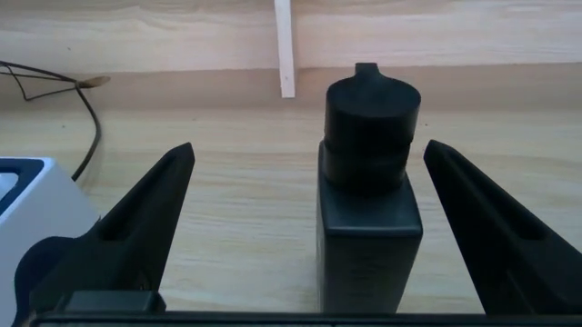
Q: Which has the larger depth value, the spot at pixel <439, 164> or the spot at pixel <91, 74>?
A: spot at pixel <91, 74>
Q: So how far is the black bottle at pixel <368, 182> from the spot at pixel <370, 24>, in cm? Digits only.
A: 37.8
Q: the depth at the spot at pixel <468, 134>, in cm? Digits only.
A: 30.6
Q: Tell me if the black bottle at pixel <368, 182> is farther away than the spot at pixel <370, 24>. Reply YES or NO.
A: NO
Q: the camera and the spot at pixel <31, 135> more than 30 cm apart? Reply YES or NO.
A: YES
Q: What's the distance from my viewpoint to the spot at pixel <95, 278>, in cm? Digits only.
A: 6.5
